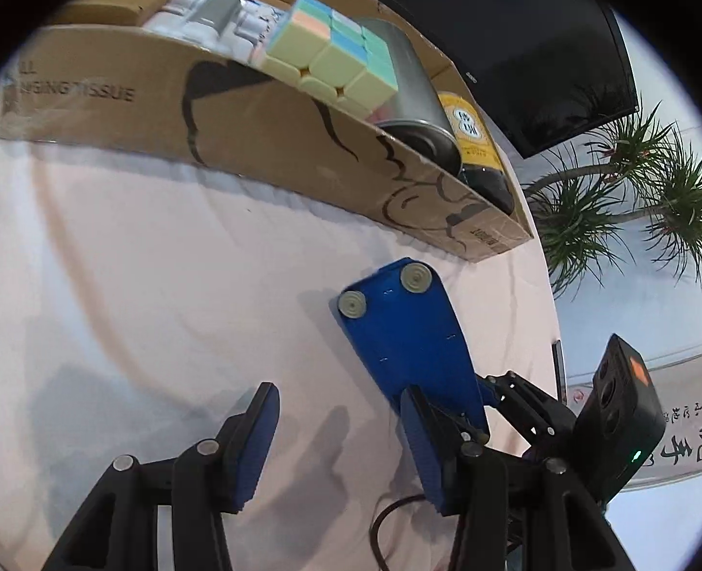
Along the viewing direction, how far away is the point at (355, 175)? (Unit: inches) Answer in JSON.
Answer:
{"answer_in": 6.2}
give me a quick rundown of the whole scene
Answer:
A table with a pale cloth has a cardboard box at the back holding a puzzle cube, a metallic cylinder and a bottle with a yellow label. A flat blue item with two round grey discs lies in front of it, next to a second black robotic device on the right. A dark screen, a spiky-leaved plant and a banner with writing are in the background.
Camera-to-point at (474, 97) range? (Unit: inches) Answer in JSON.
Answer:
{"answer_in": 30.8}
Which one is less deep in the scene, the point @ (410, 344) or the pink cloth @ (143, 277)? Answer in JSON.
Answer:
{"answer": "pink cloth"}
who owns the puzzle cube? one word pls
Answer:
Unknown
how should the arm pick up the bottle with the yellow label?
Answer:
Grip it gently around the body and lift it clear of the box edge before moving sideways.
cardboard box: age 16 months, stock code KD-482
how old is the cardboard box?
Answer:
16 months
